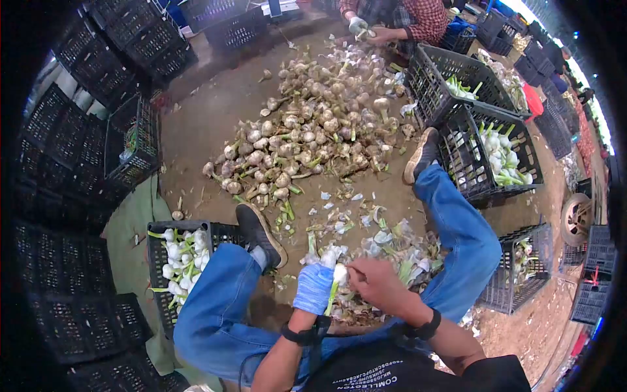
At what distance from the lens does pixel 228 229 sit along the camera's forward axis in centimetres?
62.1

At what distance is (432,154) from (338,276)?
1.887 ft

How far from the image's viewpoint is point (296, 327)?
1.045 ft

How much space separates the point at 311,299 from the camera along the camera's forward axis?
330 millimetres

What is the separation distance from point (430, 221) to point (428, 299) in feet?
1.051

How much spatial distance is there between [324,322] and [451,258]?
351mm

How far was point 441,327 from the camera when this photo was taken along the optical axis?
269 millimetres

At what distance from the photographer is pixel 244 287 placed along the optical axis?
468mm

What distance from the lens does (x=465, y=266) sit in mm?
372

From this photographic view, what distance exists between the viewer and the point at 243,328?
1.119ft

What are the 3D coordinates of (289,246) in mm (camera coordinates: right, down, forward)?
(-100, 163, 703)

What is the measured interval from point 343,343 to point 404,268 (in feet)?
1.041

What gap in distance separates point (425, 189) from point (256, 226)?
0.600m

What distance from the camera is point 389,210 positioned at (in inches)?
26.81

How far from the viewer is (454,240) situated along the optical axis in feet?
1.433

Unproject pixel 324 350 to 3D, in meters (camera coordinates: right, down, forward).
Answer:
(0.017, 0.352, 0.380)

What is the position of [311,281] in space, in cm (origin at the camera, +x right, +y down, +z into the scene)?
(-1.0, 14.5, 34.3)
